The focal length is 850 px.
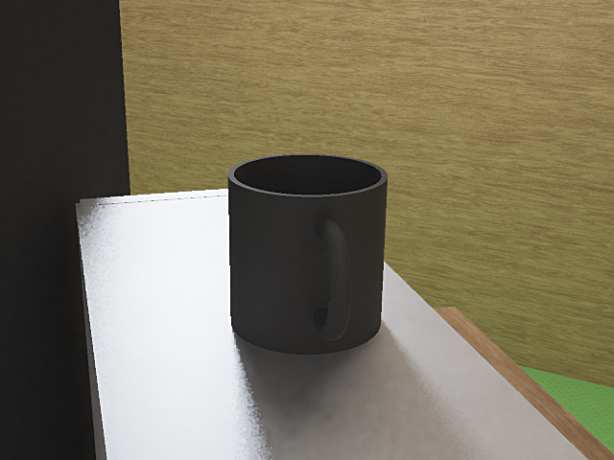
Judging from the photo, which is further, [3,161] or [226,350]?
[3,161]

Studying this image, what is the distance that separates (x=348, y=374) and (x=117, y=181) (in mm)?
407

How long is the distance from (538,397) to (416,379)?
2.218 feet

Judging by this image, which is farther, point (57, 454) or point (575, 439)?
point (575, 439)

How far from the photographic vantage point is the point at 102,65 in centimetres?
69.9

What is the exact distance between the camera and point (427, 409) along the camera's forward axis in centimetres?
37.4

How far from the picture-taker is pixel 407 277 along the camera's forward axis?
3121 mm

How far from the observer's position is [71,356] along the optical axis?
0.691 m

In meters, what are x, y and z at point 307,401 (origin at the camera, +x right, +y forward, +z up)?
(0.000, 0.380, -0.077)

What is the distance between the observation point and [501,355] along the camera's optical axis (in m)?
1.123

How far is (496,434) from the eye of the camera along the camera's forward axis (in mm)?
356

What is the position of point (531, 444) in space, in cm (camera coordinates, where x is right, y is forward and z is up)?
(9.2, 35.0, -8.8)

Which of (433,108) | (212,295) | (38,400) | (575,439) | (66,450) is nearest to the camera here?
(212,295)

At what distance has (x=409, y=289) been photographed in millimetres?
499

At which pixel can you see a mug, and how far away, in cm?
(295,255), 40.4 cm

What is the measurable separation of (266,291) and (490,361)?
2.461ft

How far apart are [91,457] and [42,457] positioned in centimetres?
9.0

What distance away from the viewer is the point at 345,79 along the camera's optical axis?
3.007 m
